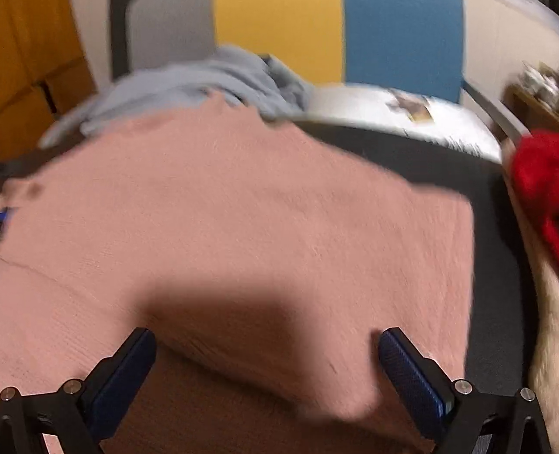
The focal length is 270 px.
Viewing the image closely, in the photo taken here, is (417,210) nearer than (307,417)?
No

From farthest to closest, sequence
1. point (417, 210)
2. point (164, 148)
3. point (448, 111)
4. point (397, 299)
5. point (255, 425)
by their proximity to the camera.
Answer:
point (448, 111) → point (164, 148) → point (417, 210) → point (397, 299) → point (255, 425)

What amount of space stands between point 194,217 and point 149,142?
136 mm

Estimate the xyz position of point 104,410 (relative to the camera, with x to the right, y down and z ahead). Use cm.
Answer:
(-5.3, 5.5, 5.4)

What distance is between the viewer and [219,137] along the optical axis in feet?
0.777

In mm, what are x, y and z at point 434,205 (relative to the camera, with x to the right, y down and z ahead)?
(106, -17, 161)

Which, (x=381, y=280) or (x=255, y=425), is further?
(x=381, y=280)

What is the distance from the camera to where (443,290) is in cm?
12.2

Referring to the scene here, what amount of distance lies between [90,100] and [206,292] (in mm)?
874

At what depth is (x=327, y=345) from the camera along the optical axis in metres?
0.111

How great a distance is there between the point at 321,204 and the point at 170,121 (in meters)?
0.212

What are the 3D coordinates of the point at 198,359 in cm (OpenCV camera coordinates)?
(-3.8, 6.2, 11.1)

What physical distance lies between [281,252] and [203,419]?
9.6cm

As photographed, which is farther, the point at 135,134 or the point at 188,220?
the point at 135,134

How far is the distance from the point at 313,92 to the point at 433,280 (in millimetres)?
621

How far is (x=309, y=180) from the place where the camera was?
0.185 metres

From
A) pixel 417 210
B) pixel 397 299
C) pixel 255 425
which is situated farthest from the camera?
pixel 417 210

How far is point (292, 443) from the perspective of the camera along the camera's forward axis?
86 millimetres

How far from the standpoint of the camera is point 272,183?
7.29 inches

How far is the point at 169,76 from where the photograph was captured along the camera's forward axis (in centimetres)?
58.6

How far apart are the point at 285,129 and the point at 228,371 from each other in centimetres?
20.6

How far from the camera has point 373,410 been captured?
88 mm

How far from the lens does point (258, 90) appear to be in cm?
59.2
